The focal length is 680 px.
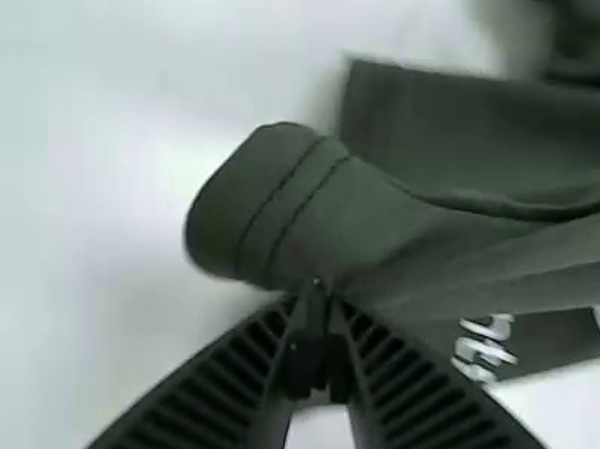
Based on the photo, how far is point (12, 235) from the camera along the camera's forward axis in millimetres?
291

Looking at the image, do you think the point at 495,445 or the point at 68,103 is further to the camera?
the point at 68,103

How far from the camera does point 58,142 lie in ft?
0.911

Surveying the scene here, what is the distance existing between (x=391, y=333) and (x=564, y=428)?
17.4cm

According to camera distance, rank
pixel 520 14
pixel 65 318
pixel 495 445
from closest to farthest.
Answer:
1. pixel 495 445
2. pixel 520 14
3. pixel 65 318

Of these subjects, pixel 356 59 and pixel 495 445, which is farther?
pixel 356 59

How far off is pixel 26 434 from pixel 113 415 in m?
0.043

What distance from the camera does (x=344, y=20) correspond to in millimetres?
243

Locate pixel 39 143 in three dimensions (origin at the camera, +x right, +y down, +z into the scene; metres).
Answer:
(-0.102, -0.032, 0.280)

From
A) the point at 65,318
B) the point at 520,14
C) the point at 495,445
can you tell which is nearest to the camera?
the point at 495,445

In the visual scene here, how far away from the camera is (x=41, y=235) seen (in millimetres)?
288

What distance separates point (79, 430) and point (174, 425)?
22.8cm

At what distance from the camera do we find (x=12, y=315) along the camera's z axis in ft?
0.980

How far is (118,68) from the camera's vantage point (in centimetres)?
26.6

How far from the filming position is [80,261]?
287 mm

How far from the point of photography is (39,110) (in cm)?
27.7

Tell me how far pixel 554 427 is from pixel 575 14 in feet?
0.500

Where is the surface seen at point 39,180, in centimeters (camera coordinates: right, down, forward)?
(-10.3, -1.8, 28.3)

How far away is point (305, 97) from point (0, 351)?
0.171 metres

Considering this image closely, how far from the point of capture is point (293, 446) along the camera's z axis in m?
0.281

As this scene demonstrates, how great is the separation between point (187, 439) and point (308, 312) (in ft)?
0.119

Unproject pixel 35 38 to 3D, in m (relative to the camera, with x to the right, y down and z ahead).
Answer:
(-0.101, -0.071, 0.271)
